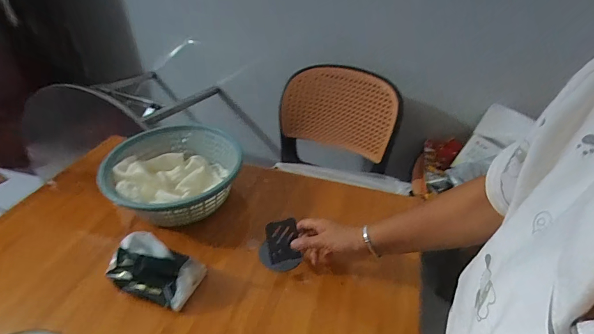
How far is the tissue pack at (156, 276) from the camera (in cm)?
56.2
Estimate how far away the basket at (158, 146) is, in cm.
74.3
